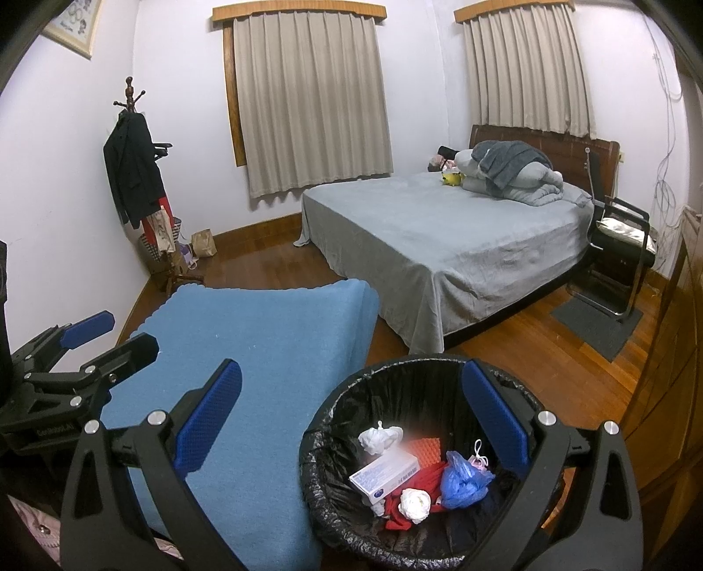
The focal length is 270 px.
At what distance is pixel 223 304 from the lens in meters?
0.653

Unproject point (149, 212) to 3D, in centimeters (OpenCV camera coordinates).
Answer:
(-130.8, -48.6, 131.1)

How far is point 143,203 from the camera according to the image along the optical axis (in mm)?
1268

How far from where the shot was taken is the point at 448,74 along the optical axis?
242.2cm

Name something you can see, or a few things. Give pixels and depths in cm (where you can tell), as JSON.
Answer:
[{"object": "wooden floor", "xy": [518, 347], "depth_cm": 103.1}, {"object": "coat rack", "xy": [129, 95]}, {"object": "black bag", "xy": [333, 505], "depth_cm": 23.5}, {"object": "knotted blue plastic bag", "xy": [463, 479], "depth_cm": 29.7}, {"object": "pink face mask", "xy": [479, 461], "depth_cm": 33.6}, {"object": "black chair", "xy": [619, 246]}]

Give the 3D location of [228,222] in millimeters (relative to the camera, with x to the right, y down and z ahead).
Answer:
(-1255, -665, 2450)

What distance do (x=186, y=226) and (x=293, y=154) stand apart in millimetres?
1289

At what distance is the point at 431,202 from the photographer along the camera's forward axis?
4.871ft

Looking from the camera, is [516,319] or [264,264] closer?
[516,319]

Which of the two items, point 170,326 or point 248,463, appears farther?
point 170,326

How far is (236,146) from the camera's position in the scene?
83.73 inches

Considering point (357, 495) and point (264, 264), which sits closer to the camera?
point (357, 495)

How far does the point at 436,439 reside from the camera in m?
0.399

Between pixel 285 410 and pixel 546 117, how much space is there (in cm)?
281.6

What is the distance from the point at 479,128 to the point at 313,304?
2947 mm

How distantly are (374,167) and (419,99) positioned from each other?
3.516ft

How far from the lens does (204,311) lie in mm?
634

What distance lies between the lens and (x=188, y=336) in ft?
1.792
